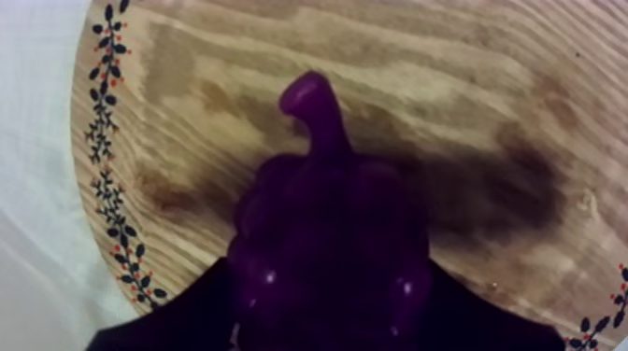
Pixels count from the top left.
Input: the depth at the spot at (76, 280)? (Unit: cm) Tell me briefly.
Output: Around 19.6 centimetres.
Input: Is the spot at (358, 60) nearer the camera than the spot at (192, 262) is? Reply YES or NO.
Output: YES
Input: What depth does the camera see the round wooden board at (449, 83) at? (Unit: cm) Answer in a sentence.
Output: That's 13.3 centimetres.
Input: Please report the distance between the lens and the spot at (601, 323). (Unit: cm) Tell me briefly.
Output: Close to 13.3 centimetres.
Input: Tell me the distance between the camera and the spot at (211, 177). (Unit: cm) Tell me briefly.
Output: 16.1 centimetres from the camera.
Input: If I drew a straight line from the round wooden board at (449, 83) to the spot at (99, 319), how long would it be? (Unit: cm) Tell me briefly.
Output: Close to 24.6 centimetres.
